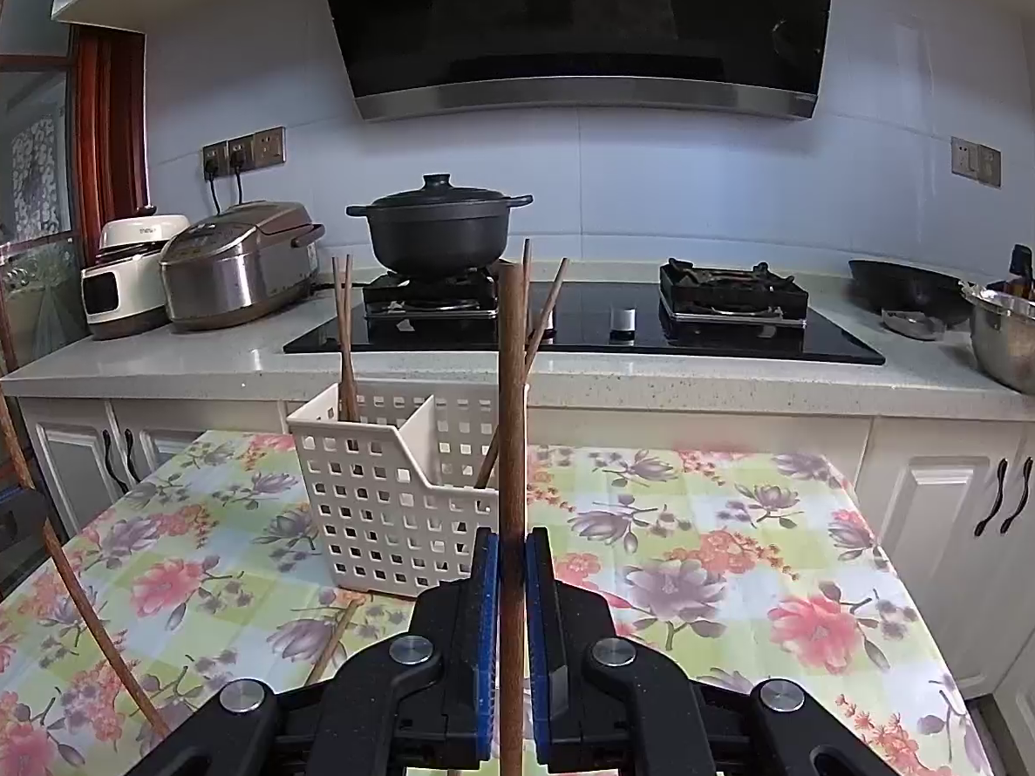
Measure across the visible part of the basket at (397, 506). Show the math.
True span ~ 16.1 cm
Opposite edges: (392, 381), (392, 593)
Span in pixels = 593 - 381 = 212 px
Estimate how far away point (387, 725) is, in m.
0.06
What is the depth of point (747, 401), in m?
0.54
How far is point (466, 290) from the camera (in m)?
0.80
